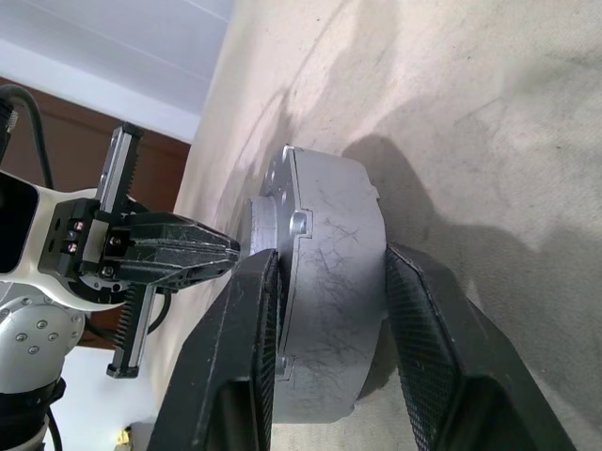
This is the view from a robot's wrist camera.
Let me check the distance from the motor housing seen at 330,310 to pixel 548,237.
2.0 inches
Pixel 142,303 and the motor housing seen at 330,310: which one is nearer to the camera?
the motor housing seen at 330,310
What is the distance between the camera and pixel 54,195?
6.9 inches
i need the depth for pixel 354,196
3.9 inches
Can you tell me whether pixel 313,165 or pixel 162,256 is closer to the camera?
pixel 313,165
